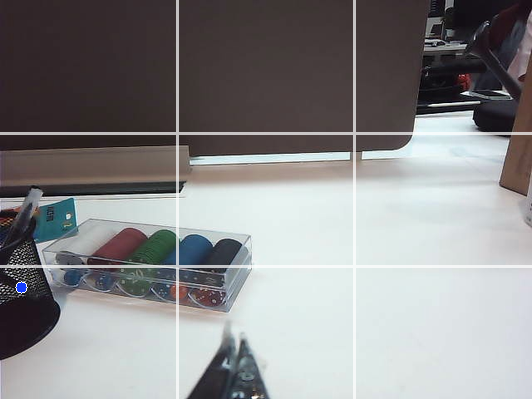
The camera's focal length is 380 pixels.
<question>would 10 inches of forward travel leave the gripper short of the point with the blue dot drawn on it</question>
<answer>no</answer>
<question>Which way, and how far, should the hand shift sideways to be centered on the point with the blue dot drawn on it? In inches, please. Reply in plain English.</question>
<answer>The TCP must translate sideways to align with the point with the blue dot drawn on it, by 8 inches to the left.</answer>
